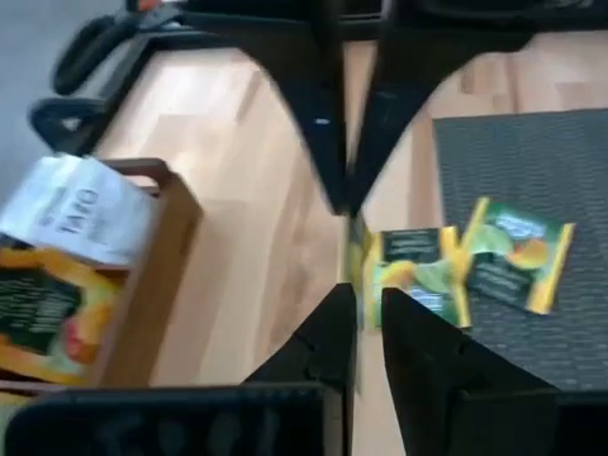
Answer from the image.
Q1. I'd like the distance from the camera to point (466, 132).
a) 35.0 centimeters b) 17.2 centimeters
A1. a

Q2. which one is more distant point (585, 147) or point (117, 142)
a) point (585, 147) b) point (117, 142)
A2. b

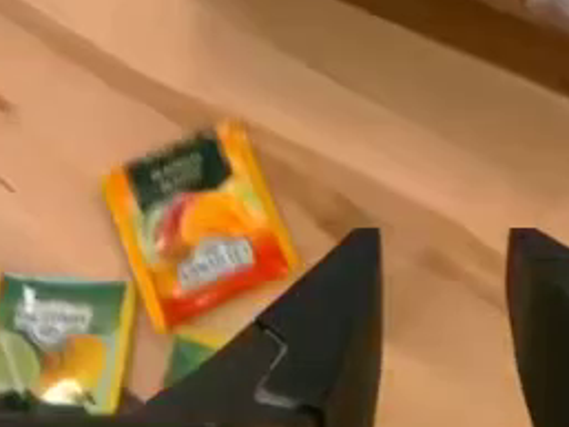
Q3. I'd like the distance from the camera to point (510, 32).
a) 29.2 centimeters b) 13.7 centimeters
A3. a

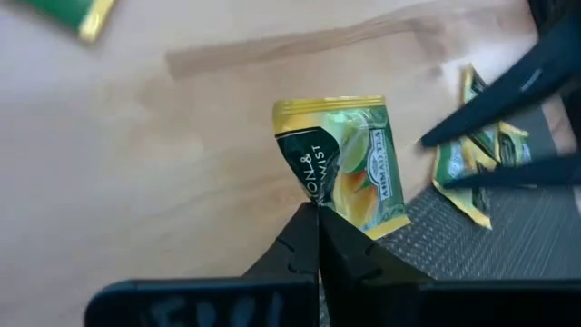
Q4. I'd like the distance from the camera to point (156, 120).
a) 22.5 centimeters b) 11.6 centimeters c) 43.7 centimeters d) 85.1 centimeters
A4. b

